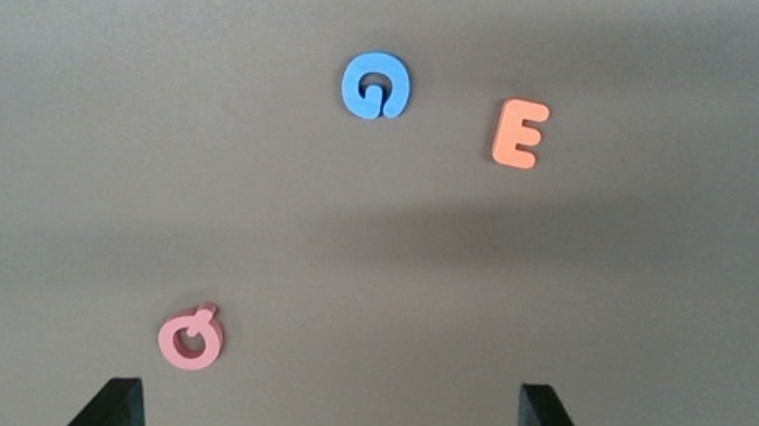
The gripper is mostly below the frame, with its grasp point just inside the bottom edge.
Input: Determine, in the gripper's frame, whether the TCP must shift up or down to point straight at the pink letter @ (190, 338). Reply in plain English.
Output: Shift down.
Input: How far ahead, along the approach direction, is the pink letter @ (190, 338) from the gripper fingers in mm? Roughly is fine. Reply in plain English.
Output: Around 176 mm forward.
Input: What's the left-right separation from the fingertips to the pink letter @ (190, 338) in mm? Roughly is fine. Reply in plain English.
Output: 88 mm to the left, approximately.
